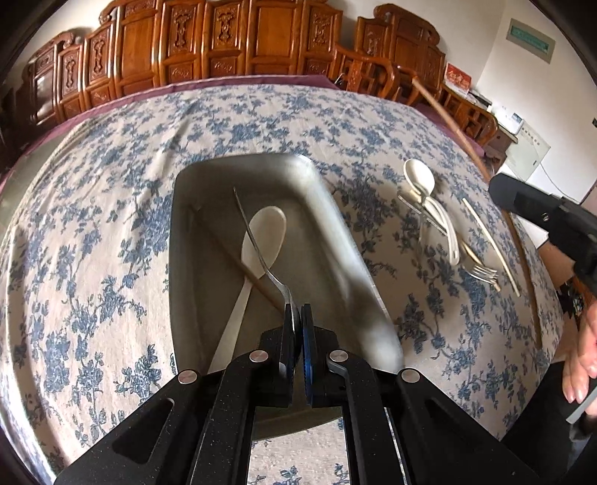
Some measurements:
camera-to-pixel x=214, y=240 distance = 20 centimeters
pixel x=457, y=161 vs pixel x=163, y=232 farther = pixel x=457, y=161
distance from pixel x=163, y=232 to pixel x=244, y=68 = 113 centimeters
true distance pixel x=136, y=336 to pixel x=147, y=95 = 110 centimeters
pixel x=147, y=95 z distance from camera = 68 centimeters
